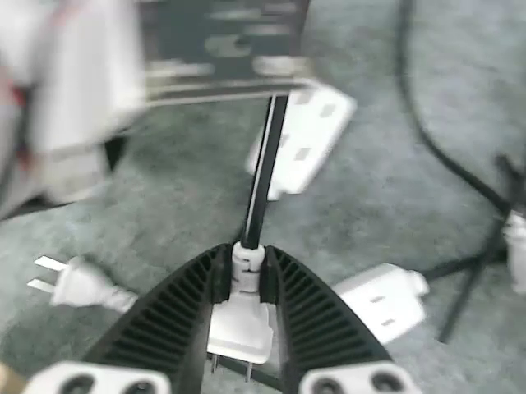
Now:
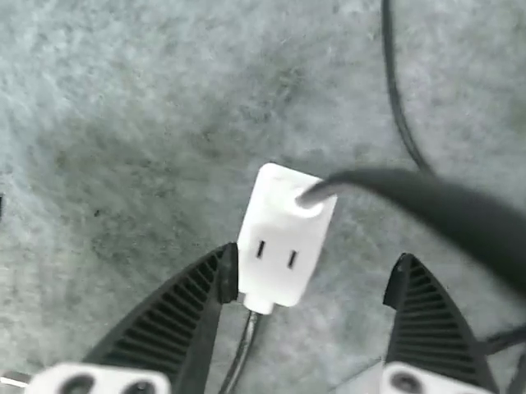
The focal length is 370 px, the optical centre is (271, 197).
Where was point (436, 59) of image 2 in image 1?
[434, 37]
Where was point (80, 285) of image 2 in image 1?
[119, 189]
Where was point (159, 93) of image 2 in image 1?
hidden
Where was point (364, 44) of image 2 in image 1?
[379, 17]
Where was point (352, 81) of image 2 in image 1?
[366, 46]
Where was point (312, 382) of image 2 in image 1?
hidden
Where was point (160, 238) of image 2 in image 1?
[192, 157]
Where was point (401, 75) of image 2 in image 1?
[405, 46]
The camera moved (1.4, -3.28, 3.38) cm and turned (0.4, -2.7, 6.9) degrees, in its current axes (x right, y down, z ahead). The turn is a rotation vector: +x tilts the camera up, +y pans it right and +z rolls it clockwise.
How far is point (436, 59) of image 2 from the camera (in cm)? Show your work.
Same point in image 1: (434, 37)
Lens distortion: small
Corrected for the turn = (434, 37) rotated by (-0.4, 2.7, -6.9) degrees = (434, 17)
Shift in y = 17 - 59 = -42 px
Pixels from centre = 17 - 197 = -180 px
Depth = (focal length · move down - pixels from centre · move ahead) / shift = (370 · (-3.28) - (-180) · 3.38) / (-42) = (-1213.6 - (-608.4)) / (-42) = -605.2 / (-42) = 14.4 cm
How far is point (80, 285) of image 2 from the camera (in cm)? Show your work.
Same point in image 1: (119, 189)
Lens distortion: small
Corrected for the turn = (119, 189) rotated by (-0.4, 2.7, -6.9) degrees = (139, 209)
Shift in y = 209 - 285 = -76 px
Pixels from centre = 209 - 197 = 12 px
Depth = (focal length · move down - pixels from centre · move ahead) / shift = (370 · (-3.28) - 12 · 3.38) / (-76) = (-1213.6 - 40.56) / (-76) = -1254.16 / (-76) = 16.5 cm
